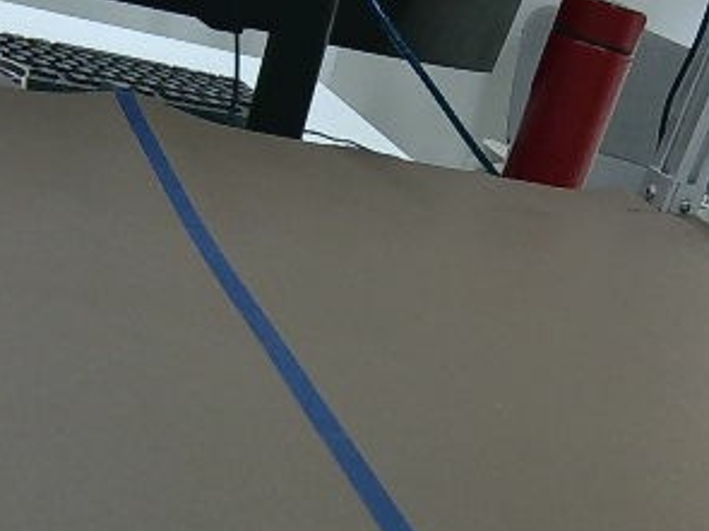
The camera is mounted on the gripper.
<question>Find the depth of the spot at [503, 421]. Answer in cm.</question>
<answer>roughly 39.0 cm</answer>
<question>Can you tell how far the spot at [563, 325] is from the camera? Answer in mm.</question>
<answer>roughly 495 mm</answer>
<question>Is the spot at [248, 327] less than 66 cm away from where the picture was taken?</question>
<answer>yep</answer>
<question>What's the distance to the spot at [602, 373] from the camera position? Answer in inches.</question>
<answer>roughly 18.0 in</answer>
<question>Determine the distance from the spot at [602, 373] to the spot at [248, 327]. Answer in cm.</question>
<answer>roughly 15.3 cm</answer>
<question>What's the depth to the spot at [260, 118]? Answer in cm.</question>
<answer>roughly 71.9 cm</answer>
